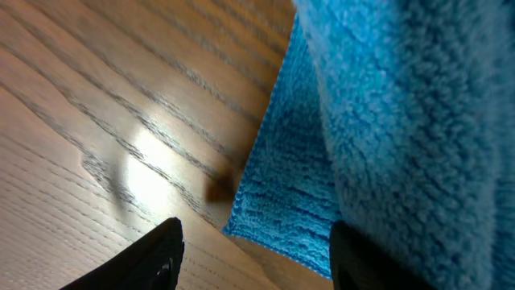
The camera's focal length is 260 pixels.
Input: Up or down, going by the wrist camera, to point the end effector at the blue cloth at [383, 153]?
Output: up
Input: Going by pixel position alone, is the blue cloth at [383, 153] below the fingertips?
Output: no
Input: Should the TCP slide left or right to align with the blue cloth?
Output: right
